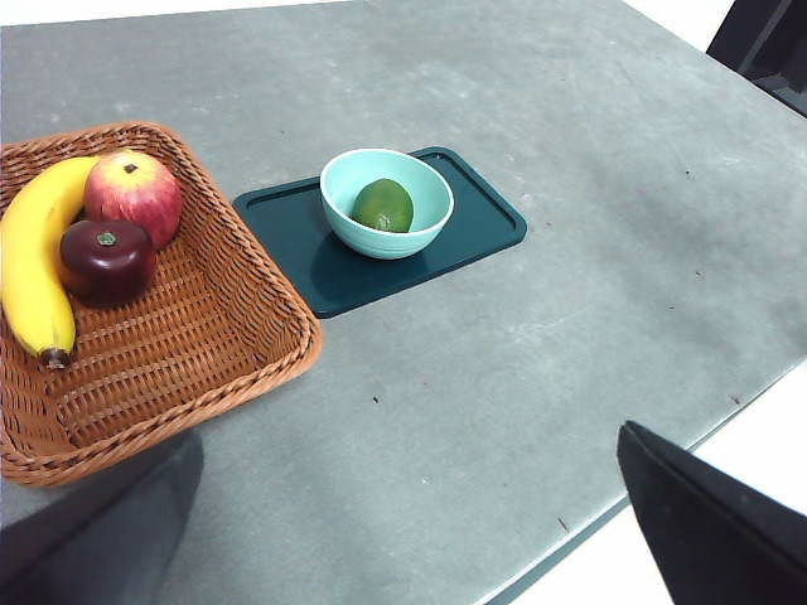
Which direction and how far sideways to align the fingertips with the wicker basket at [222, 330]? Left by 146 mm.
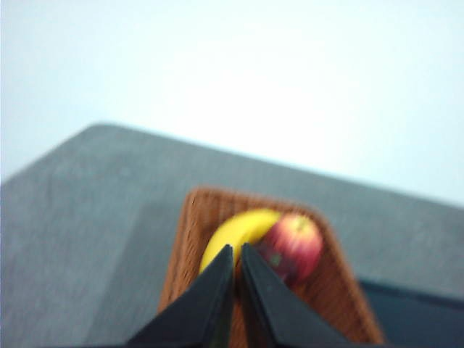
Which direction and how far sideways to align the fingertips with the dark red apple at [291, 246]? Right by 58 mm.
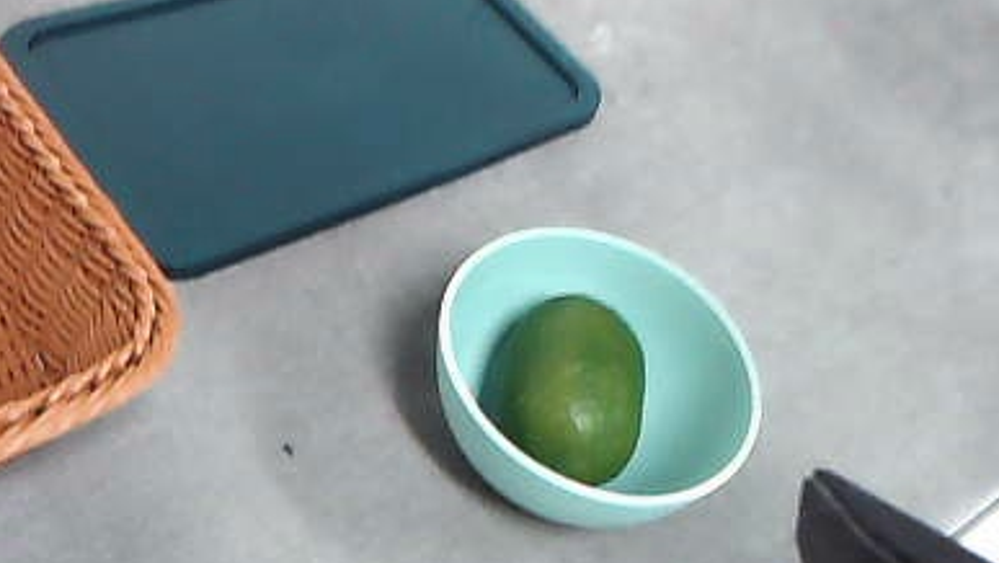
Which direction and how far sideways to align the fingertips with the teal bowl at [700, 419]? Right by 120 mm.
